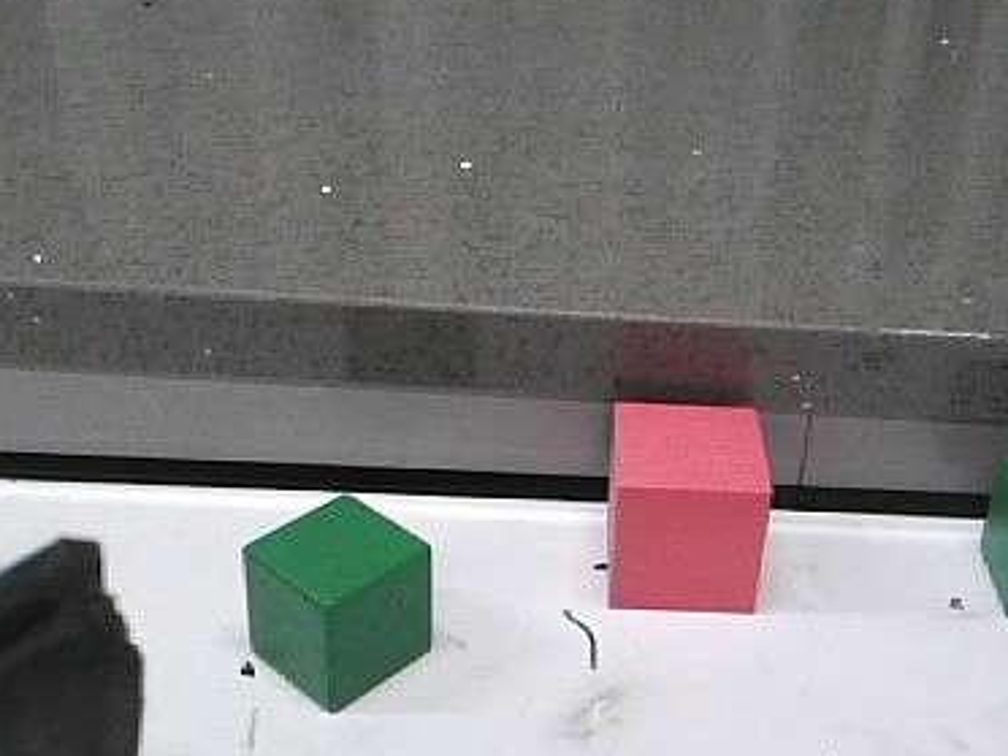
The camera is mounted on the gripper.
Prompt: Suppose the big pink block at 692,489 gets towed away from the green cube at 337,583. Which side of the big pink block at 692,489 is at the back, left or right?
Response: left

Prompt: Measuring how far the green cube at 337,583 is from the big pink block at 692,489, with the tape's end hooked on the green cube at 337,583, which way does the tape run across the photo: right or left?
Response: right

